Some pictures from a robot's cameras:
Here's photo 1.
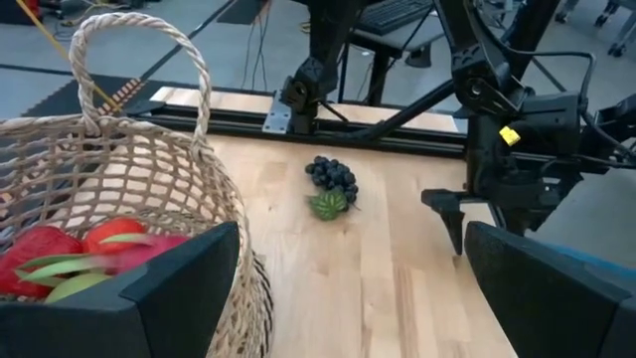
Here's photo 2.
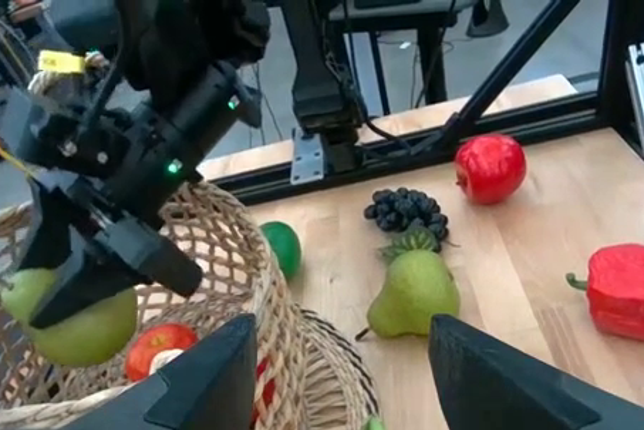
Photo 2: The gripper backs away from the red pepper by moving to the left.
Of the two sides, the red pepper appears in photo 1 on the left.
